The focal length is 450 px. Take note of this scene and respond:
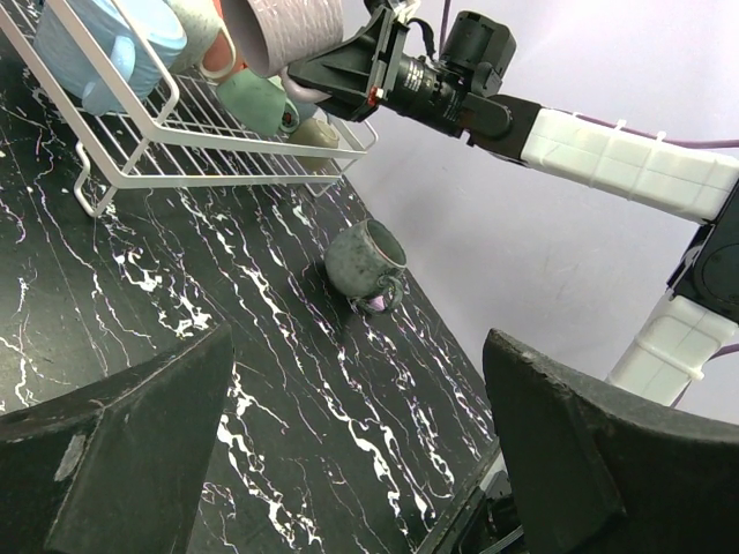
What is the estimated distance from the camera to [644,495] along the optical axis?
6.3 centimetres

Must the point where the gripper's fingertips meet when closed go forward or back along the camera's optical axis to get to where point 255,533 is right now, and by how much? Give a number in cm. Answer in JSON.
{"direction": "forward", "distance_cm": 16.5}

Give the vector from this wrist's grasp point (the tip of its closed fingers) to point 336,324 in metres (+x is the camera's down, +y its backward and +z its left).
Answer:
(0.035, -0.399, 0.028)

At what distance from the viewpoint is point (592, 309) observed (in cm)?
71.8

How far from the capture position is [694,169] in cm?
38.9

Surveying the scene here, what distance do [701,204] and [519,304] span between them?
1.303 feet

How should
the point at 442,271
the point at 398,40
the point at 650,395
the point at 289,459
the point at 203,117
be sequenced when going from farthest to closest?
the point at 442,271
the point at 203,117
the point at 398,40
the point at 650,395
the point at 289,459

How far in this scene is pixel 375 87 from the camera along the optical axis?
0.446 m

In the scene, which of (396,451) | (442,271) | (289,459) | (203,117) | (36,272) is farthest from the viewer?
(442,271)

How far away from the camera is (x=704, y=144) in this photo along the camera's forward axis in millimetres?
607

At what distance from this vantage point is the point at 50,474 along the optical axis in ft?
0.208

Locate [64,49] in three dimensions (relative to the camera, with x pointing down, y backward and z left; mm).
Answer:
(-187, -361, 240)

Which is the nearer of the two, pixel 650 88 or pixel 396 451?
pixel 396 451

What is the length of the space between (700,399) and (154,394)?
0.794 metres

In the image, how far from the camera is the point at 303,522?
349 millimetres

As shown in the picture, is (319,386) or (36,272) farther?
(319,386)

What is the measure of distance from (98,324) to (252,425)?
14.0 cm

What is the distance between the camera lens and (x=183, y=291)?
0.401m

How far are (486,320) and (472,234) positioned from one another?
15.4 cm

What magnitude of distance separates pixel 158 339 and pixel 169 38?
0.252 meters

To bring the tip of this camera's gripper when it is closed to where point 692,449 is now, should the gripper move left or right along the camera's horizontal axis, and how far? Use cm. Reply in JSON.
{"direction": "right", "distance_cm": 4.2}

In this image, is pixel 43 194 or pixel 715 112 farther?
pixel 715 112

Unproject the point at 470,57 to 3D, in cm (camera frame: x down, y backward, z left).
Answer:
(-23.3, -46.9, -11.4)

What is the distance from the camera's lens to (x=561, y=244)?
2.417 feet

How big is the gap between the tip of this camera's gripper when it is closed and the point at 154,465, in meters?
0.072

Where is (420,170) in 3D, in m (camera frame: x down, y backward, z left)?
(-0.208, -0.855, -0.112)

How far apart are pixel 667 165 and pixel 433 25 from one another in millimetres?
600
